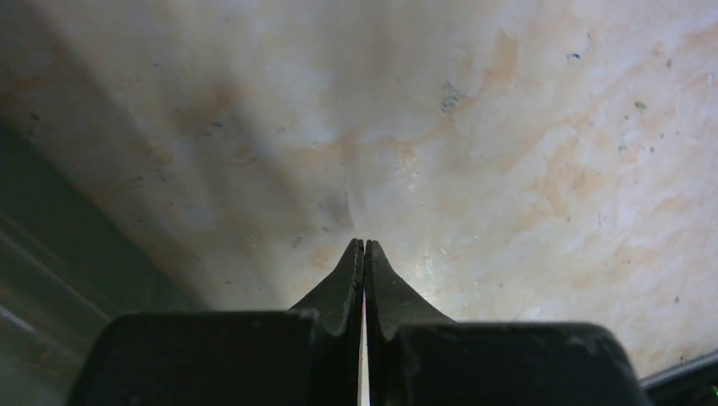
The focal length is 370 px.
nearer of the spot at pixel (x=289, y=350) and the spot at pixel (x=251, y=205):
the spot at pixel (x=289, y=350)
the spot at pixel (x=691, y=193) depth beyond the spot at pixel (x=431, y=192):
4.8 centimeters
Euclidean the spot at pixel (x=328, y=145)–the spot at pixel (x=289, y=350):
11.7 centimeters
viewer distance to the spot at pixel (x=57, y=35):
10.7 centimeters
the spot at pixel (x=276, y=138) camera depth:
13.6 centimeters
